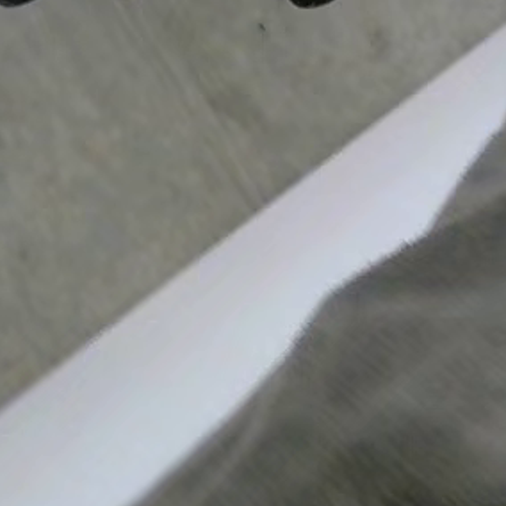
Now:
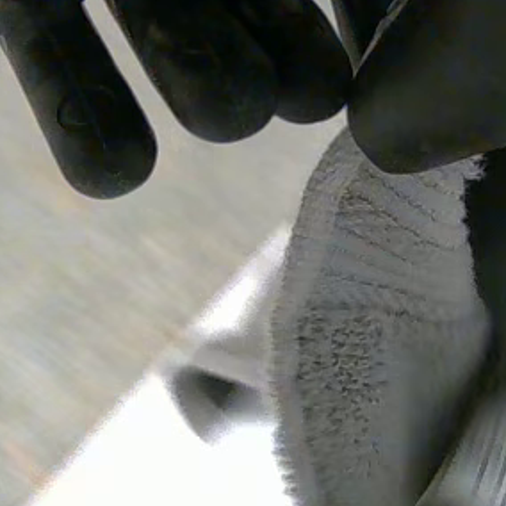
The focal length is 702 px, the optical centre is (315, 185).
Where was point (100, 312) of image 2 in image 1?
out of view
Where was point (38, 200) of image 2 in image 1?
out of view
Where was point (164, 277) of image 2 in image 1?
out of view
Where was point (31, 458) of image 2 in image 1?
out of view
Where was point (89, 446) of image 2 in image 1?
out of view
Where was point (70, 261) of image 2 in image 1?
out of view
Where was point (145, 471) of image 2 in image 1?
out of view
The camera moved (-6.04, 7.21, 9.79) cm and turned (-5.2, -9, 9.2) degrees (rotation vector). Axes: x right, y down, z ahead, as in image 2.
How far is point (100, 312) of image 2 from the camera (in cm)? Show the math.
In image 1: out of view, so can't triangulate
Depth by eye ≈ 53.4 cm
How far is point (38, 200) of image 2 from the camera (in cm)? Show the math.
In image 1: out of view, so can't triangulate
Depth by eye ≈ 51.4 cm
